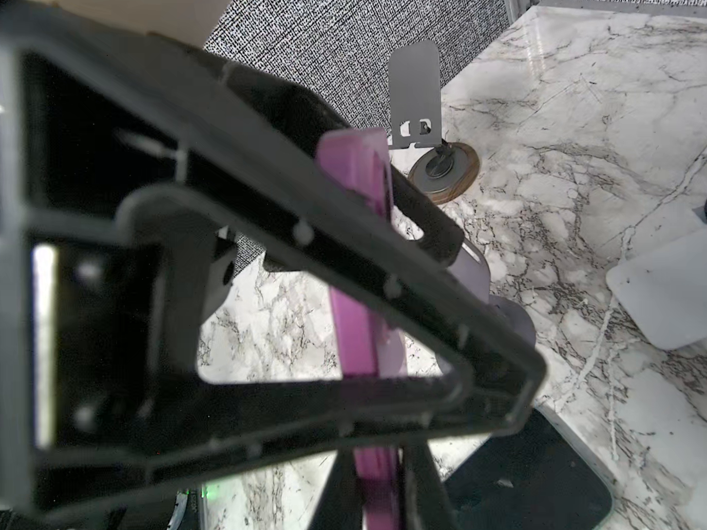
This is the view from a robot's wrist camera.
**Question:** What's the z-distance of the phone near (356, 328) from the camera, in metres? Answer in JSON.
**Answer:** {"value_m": 0.062}

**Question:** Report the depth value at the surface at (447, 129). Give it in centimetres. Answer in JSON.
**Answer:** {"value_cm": 46.4}

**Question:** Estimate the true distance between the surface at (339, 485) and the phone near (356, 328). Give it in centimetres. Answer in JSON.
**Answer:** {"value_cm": 3.4}

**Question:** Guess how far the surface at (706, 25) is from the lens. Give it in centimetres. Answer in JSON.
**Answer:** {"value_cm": 32.2}

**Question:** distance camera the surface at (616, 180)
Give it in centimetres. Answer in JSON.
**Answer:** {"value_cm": 29.8}

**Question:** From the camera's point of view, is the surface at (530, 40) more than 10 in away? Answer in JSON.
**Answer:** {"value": true}

